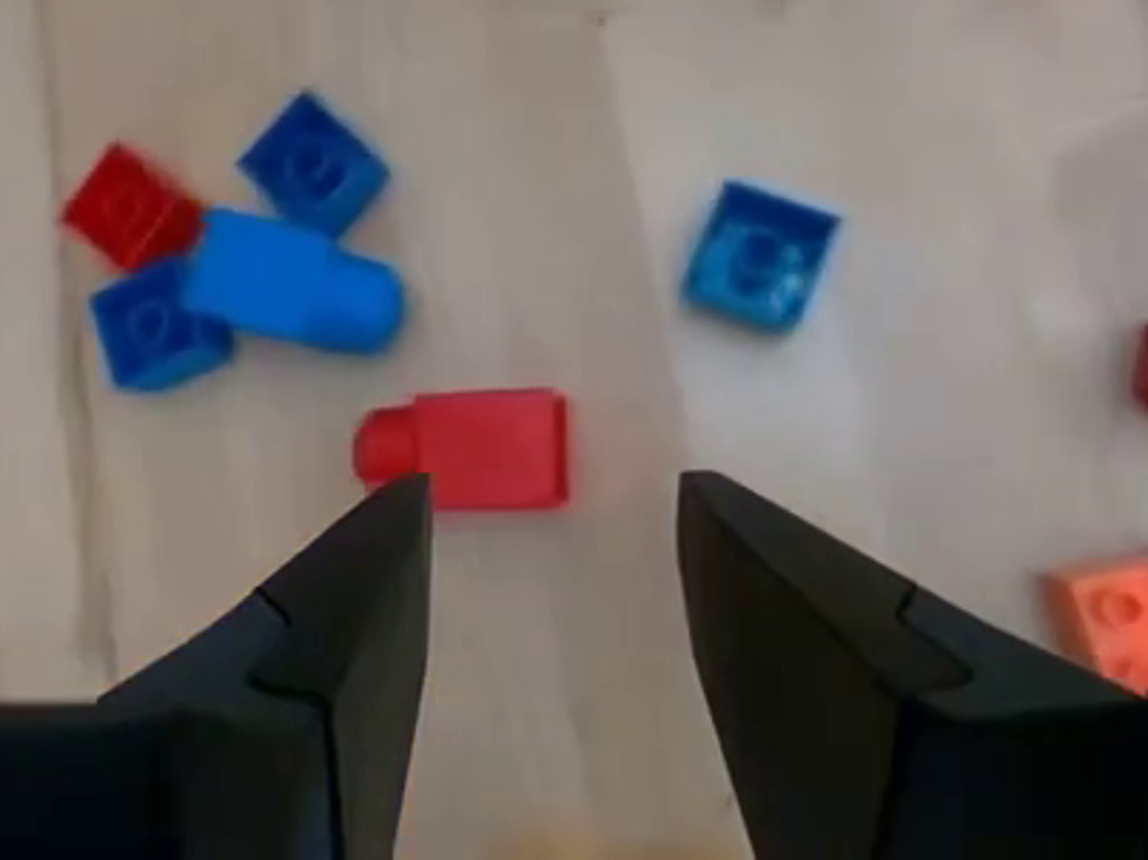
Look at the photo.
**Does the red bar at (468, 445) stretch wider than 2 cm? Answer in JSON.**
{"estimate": true}

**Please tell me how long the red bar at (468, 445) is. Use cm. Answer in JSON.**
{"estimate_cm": 5.8}

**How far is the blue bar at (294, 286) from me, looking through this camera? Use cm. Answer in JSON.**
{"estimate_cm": 26.0}

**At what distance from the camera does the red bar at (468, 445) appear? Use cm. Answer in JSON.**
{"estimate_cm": 24.1}

